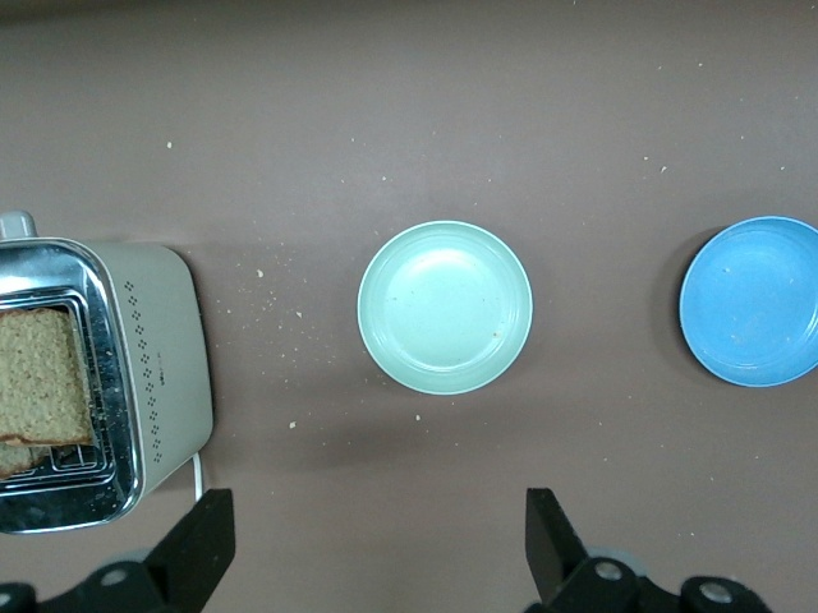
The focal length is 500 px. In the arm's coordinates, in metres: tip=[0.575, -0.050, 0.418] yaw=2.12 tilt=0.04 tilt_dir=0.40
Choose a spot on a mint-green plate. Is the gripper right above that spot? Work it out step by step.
Mint-green plate: pixel (444, 296)
Spot straight below the gripper: (406, 320)
Offset right in the picture: about 0.044 m
Offset up in the picture: about 0.027 m
Picture right, in the arm's axes = (cos(yaw), sin(yaw)) = (cos(2.12), sin(2.12)) = (-0.522, 0.853)
Picture up, in the arm's axes = (-sin(yaw), cos(yaw)) = (-0.853, -0.522)
Move = offset right * picture right + offset up * picture up = 0.044 * (-0.522, 0.853) + 0.027 * (-0.853, -0.522) = (-0.046, 0.023) m
New position = tip + move = (0.575, -0.050) + (-0.046, 0.023) = (0.529, -0.027) m
Distance to move = sqrt((-0.046)^2 + 0.023^2) = 0.051 m
Lined up (within 0.02 m)? 0.051 >= 0.02, so no
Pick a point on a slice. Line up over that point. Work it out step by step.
Slice: pixel (44, 405)
Spot straight below the gripper: (406, 320)
Offset right in the picture: about -0.288 m
Offset up in the picture: about -0.035 m
Picture right, in the arm's axes = (cos(yaw), sin(yaw)) = (cos(2.12), sin(2.12)) = (-0.522, 0.853)
Picture up, in the arm's axes = (-sin(yaw), cos(yaw)) = (-0.853, -0.522)
Move = offset right * picture right + offset up * picture up = -0.288 * (-0.522, 0.853) + (-0.035) * (-0.853, -0.522) = (0.180, -0.227) m
New position = tip + move = (0.575, -0.050) + (0.180, -0.227) = (0.755, -0.277) m
Distance to move = sqrt(0.180^2 + (-0.227)^2) = 0.290 m
Lined up before moving (within 0.02 m)? 0.290 >= 0.02, so no
